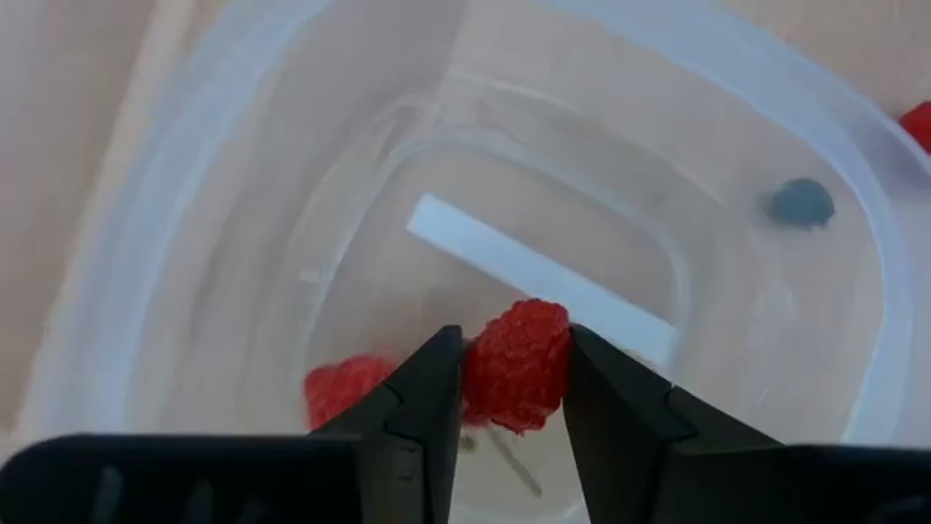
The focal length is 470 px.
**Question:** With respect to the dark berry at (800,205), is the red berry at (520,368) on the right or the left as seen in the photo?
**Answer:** Left

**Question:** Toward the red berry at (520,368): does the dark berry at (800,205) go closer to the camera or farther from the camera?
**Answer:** Closer

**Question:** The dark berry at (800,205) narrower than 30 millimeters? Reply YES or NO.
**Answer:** YES

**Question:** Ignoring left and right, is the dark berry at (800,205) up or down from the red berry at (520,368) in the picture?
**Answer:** Up

